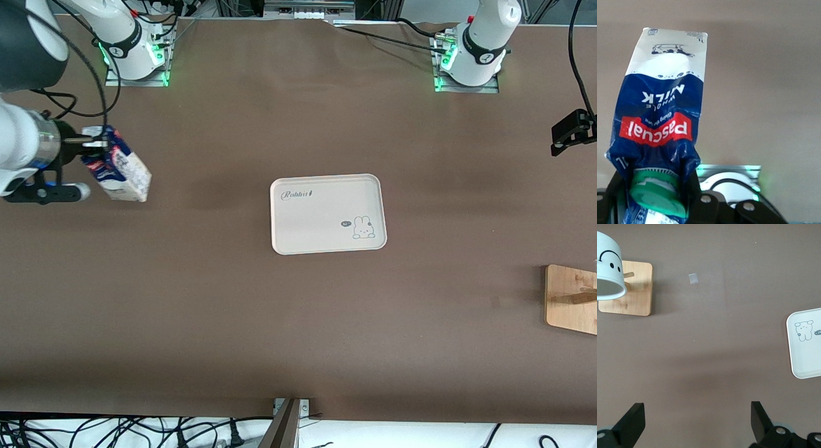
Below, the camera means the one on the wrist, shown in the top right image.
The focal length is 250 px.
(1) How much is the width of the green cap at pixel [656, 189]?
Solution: about 1.0 in
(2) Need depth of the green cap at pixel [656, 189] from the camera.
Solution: about 5.1 in
